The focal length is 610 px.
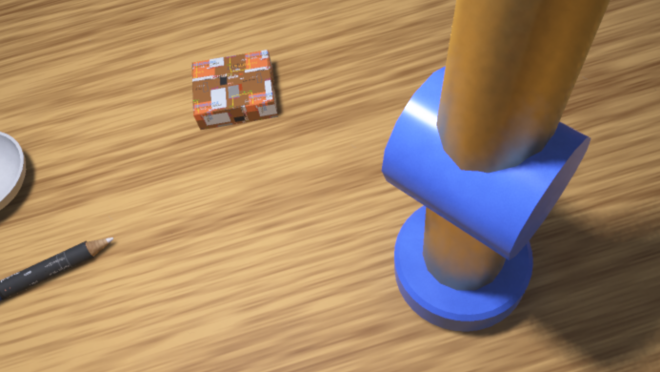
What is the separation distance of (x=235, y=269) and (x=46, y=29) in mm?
410

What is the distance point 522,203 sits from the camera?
33.3 cm

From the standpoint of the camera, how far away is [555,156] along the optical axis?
33.3cm

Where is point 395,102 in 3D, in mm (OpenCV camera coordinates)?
(68, -86, 637)

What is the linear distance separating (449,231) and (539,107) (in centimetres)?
13.5

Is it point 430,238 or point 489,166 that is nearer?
point 489,166

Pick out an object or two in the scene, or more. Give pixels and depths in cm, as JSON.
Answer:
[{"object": "box", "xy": [233, 90], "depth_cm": 63.1}, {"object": "marker", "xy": [43, 270], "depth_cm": 56.0}]

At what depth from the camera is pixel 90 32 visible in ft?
2.41

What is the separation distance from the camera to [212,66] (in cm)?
65.1

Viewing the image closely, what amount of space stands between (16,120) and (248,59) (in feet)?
0.87

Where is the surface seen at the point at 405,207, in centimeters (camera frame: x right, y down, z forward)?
(7.1, 2.0, 57.3)

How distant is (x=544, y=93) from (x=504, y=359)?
278mm

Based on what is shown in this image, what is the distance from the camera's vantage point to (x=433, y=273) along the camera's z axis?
0.49 m

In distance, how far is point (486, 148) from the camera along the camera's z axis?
0.33 metres

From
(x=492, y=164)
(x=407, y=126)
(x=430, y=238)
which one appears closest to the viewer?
(x=492, y=164)

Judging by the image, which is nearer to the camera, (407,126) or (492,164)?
(492,164)

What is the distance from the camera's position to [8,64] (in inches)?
28.39

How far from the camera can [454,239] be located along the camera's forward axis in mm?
419
